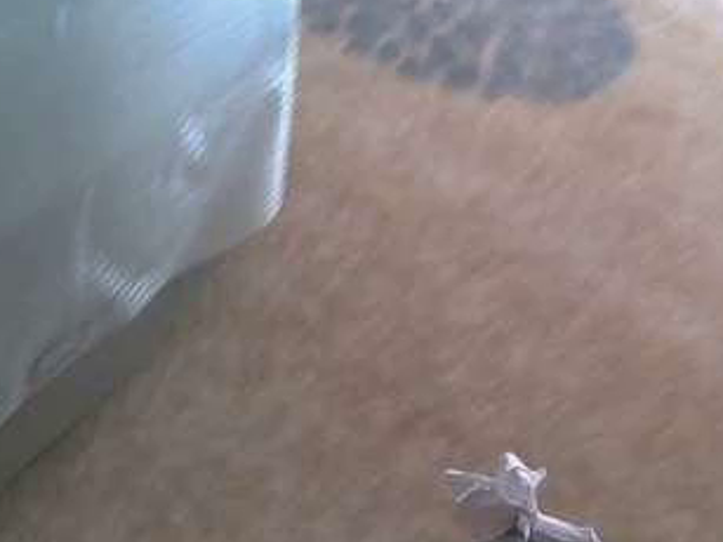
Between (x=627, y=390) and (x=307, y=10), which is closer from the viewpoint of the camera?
(x=627, y=390)

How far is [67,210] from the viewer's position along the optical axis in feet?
0.70

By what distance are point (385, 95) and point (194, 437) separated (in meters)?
0.24

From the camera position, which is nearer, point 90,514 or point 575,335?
point 90,514

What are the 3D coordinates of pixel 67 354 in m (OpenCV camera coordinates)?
(-0.074, 0.022, 0.243)

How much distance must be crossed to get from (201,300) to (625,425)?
171 mm

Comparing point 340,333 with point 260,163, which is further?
point 340,333

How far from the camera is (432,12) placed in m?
0.56

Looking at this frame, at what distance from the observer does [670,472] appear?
340 mm

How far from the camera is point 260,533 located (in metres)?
0.29

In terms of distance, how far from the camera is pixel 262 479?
11.98 inches

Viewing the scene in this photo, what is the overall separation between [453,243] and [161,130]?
201 mm

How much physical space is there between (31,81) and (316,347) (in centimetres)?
18.4

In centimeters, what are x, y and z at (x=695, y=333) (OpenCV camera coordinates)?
(15.1, 2.8, 40.2)

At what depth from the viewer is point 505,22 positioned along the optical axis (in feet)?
1.88

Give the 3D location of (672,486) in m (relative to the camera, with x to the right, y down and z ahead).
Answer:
(0.118, 0.082, 0.336)

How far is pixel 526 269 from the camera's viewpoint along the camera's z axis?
409 millimetres

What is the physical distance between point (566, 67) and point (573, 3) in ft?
0.28

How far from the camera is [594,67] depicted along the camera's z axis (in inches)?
21.98

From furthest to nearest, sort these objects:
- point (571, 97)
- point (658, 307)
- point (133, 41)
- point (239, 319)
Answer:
point (571, 97) > point (658, 307) > point (239, 319) > point (133, 41)

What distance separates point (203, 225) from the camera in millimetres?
272

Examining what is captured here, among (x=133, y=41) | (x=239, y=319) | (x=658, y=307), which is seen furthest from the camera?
(x=658, y=307)

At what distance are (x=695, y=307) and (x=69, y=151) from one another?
30.5 cm
